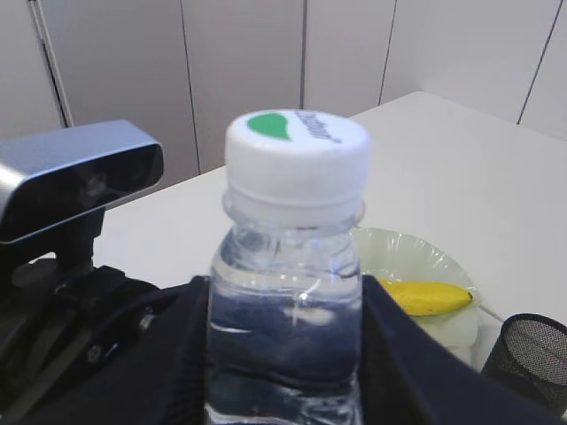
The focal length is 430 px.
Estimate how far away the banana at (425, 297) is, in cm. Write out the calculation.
Actual span: about 4.3 cm
Edges: (424, 315), (426, 281)
Apparent span = sqrt((426 - 424)^2 + (315 - 281)^2) = 34 px
Distance from the camera = focal length * actual span / apparent span = 430 * 4.3 / 34 = 54.4 cm
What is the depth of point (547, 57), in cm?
95.2
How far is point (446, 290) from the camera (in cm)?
54.9
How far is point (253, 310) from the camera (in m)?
0.113
